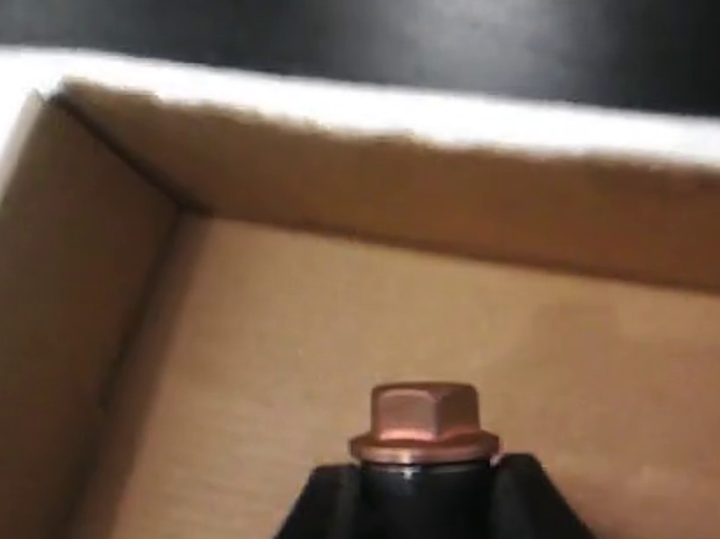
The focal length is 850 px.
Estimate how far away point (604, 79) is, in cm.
22.5
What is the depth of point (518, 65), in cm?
22.9
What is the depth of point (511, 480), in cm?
11.2
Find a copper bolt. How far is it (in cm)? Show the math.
Position in the image: (424, 420)
Opposite edges: (424, 383), (424, 462)
Size in pixels = 462 - 383 = 79 px
Physical size: about 1.0 cm
Distance = focal length * physical size / size in pixels = 850 * 1.0 / 79 = 10.8 cm
